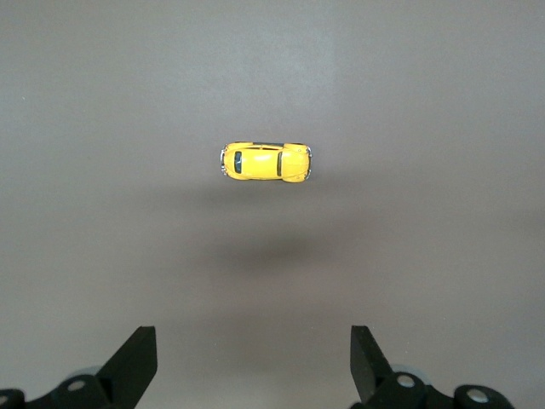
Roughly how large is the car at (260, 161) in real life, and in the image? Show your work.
Physical size: about 10.8 cm
Edges: (220, 160), (310, 163)
Size in the image = sqrt((310 - 220)^2 + (163 - 160)^2) = 90 px
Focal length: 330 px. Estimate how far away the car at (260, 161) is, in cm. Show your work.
Distance from the camera = focal length * physical size / size in the image = 330 * 10.8 / 90 = 39.6 cm
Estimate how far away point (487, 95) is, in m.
0.403
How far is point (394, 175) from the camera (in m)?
0.426
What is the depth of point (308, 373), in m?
0.497
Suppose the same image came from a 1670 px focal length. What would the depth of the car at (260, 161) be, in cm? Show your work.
Distance from the camera = focal length * physical size / size in the image = 1670 * 10.8 / 90 = 200.4 cm
